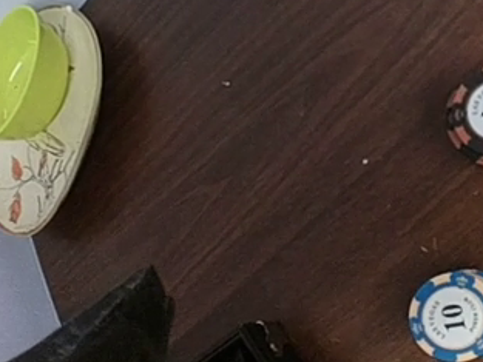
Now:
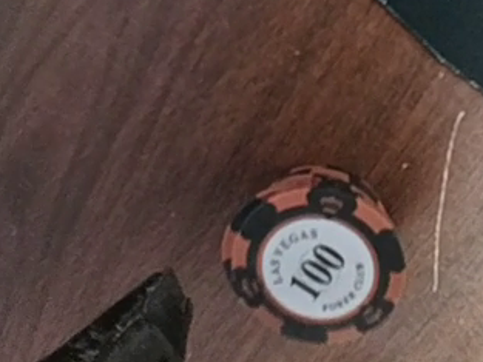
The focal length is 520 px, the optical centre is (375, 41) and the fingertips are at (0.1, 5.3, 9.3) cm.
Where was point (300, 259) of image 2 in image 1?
out of view
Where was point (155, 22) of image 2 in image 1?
[435, 7]
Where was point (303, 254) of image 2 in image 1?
out of view
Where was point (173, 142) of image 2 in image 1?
[429, 69]
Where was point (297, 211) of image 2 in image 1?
out of view
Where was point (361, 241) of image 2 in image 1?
out of view
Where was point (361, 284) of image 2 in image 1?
out of view
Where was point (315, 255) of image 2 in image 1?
out of view
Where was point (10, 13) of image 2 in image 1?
out of view
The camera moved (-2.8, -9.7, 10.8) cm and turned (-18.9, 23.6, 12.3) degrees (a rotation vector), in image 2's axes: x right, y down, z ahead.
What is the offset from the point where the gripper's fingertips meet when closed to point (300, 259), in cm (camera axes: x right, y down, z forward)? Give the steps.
Match in image 1: out of view, so can't triangulate
Depth: about 10.9 cm
Right of the camera: about -1.7 cm
Down from the camera: about 4.9 cm
Offset = (right, down, depth) - fingertips = (-1.7, 4.9, 10.9) - (0.1, 5.3, 9.3) = (-1.8, -0.4, 1.6) cm
Would the fingertips close on that exact spot? no
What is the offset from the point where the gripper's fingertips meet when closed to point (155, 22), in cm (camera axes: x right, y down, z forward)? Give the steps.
Match in image 1: (435, 7)
Lens distortion: large, but it mostly cancels out here
Without the rotation = (435, 7) rotated by (18.9, -23.6, -12.3) degrees = (180, -172)
Parallax in y = -172 - 22 = -194 px
Pixels from centre = -172 - 41 = -213 px
Depth = (focal length * move down - pixels from centre * move ahead) / parallax = (520 * (-9.7) - (-213) * 10.8) / (-194) = (-5044 - (-2300.4)) / (-194) = -2743.6 / (-194) = 14.1 cm
Right of the camera: about -6.3 cm
Down from the camera: about -0.6 cm
Offset = (right, down, depth) - fingertips = (-6.3, -0.6, 14.1) - (0.1, 5.3, 9.3) = (-6.4, -5.9, 4.8) cm
Would the fingertips close on that exact spot? no
